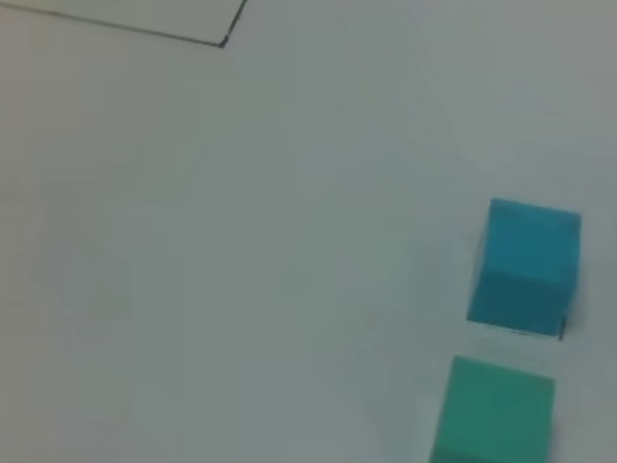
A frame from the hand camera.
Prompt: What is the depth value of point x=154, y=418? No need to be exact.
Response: About 39 centimeters from the camera.

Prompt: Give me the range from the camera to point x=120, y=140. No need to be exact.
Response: It's about 49 centimeters away.

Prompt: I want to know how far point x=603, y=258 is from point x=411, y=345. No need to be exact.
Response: They're about 11 centimeters apart.

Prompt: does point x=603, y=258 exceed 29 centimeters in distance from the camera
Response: Yes.

